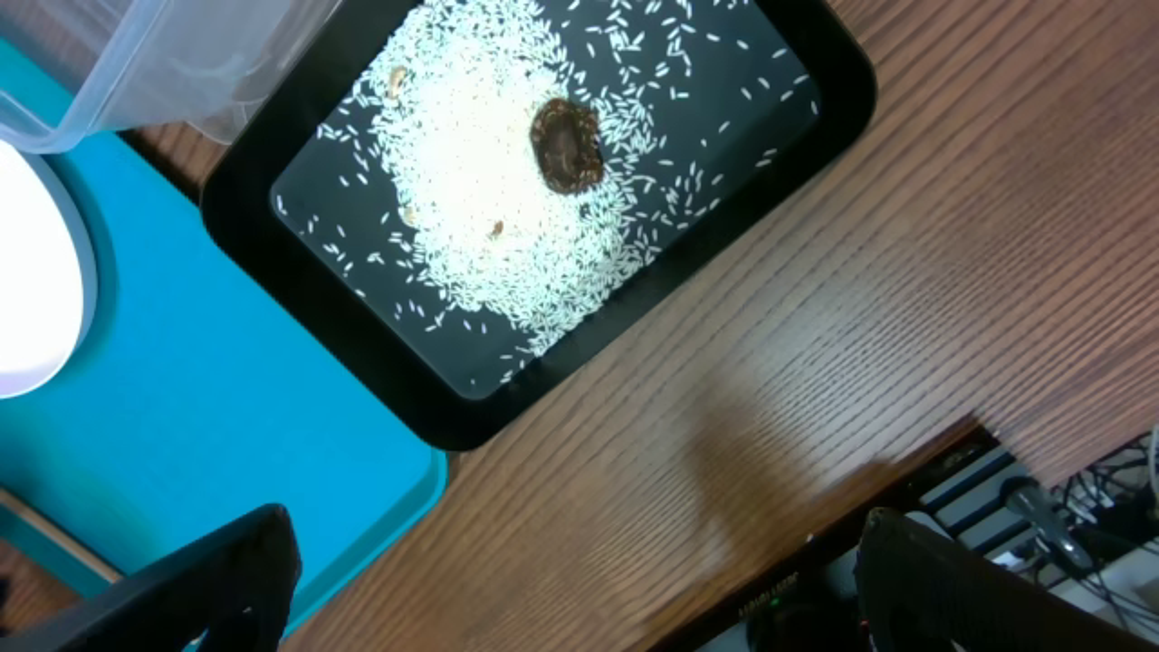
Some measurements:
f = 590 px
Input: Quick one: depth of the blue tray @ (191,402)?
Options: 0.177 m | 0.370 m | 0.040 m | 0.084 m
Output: 0.370 m
